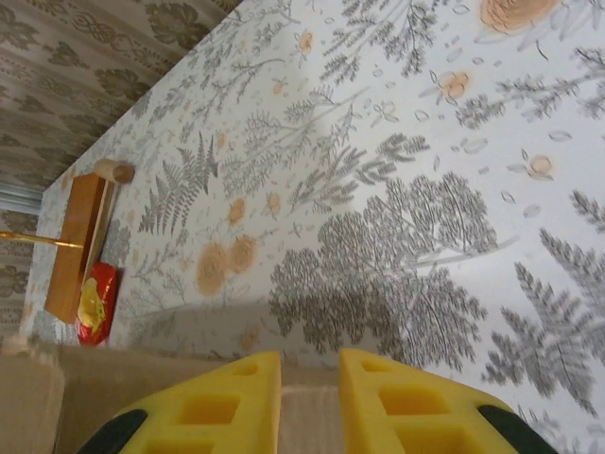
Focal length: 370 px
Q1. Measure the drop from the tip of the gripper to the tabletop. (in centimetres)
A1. 11.1

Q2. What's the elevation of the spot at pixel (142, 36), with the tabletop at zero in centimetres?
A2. 4.2

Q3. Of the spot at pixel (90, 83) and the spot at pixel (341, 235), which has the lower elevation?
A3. spot at pixel (341, 235)

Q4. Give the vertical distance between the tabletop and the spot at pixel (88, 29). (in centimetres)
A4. 8.9

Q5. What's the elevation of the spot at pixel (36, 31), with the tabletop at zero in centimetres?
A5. 12.7

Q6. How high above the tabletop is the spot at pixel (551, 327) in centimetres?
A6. 0.0

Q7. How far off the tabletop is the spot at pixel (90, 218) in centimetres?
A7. 1.6

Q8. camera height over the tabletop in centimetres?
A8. 18.7

